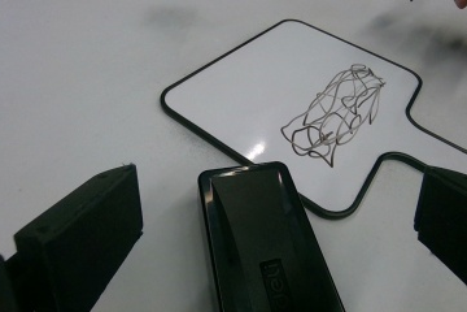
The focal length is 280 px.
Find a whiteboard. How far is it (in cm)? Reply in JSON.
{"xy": [263, 78], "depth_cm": 24.6}
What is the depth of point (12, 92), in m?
0.203
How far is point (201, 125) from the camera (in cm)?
20.3
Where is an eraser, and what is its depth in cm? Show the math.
Pixel: (263, 241)
Endpoints: (209, 251), (314, 234)
Apparent size = sqrt((314 - 209)^2 + (251 - 234)^2) = 106 px
True size: about 4.9 cm
Distance from the camera = focal length * true size / apparent size = 280 * 4.9 / 106 = 12.9 cm
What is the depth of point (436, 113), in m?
0.251
